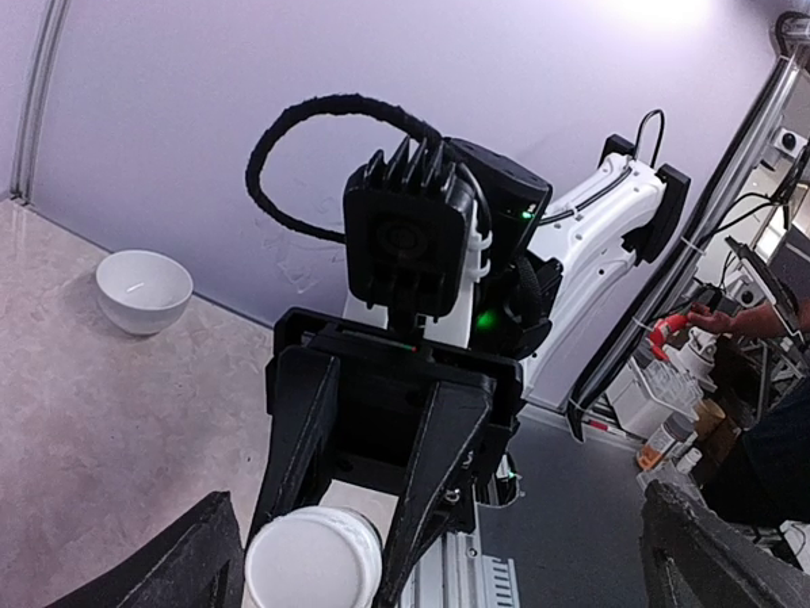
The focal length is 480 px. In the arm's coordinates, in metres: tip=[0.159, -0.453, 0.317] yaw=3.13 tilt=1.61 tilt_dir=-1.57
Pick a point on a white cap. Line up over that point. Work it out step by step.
White cap: at (317, 557)
Spot straight below the gripper: (382, 590)
Gap right in the picture ≈ -0.022 m
Gap up in the picture ≈ -0.006 m, after correcting for the viewing angle (in raw pixels, the point is above the landing spot)
Picture right, in the arm's axes = (cos(yaw), sin(yaw)) = (cos(3.13), sin(3.13)) = (-1.000, 0.012)
Picture up, in the arm's axes = (-sin(yaw), cos(yaw)) = (-0.012, -1.000)
Move = gap right × picture right + gap up × picture up = -0.022 × (-1.000, 0.012) + (-0.006) × (-0.012, -1.000) = (0.022, 0.006) m
New position = tip + move = (0.159, -0.453) + (0.022, 0.006) = (0.181, -0.447) m
Distance to move = √(0.022² + 0.006²) = 0.023 m
Already lined up (within 0.02 m)? 0.023 ≥ 0.02, so no
